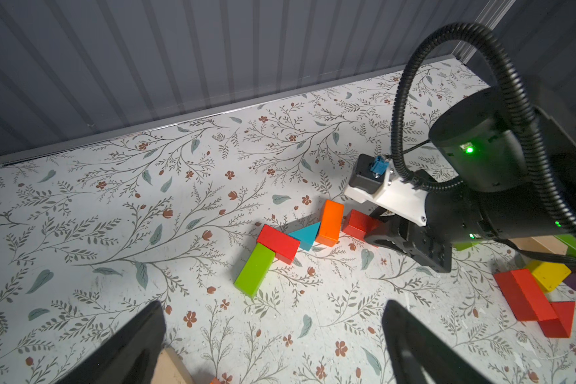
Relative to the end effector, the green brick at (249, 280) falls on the left.
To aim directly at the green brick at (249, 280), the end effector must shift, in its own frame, down.
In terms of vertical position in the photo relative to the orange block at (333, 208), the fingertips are further down.
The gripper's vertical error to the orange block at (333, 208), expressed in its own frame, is 4.0 in down.
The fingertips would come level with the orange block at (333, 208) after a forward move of 9.2 in.
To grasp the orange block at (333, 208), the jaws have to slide right.
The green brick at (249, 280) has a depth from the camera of 11.4 in.
